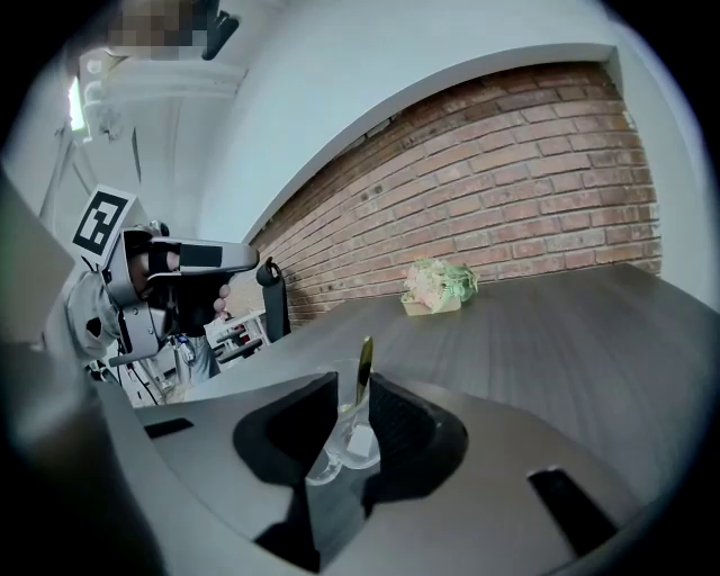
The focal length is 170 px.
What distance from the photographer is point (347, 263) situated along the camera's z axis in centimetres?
84.5

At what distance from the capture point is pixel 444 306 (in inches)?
16.04

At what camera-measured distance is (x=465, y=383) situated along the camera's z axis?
7.66 inches

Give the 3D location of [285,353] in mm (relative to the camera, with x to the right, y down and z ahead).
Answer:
(-216, 192, 470)

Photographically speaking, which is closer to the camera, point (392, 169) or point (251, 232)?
point (392, 169)

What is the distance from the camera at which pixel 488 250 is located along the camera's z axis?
470 mm

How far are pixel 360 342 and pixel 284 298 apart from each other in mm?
721

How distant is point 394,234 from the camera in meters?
0.652

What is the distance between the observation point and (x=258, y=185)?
2.897ft

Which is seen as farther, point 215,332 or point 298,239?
point 215,332

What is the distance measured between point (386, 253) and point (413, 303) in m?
0.314

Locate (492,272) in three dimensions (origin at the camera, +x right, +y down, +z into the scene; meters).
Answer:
(0.453, -0.058, 0.483)

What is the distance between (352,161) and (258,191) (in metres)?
0.665

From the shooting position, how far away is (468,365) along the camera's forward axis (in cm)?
22.3

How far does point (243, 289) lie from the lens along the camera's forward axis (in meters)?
2.036

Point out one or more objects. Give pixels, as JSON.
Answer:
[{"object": "cup", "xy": [344, 440]}]

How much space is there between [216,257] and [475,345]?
14.90 inches

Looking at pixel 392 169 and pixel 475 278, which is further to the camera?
pixel 392 169
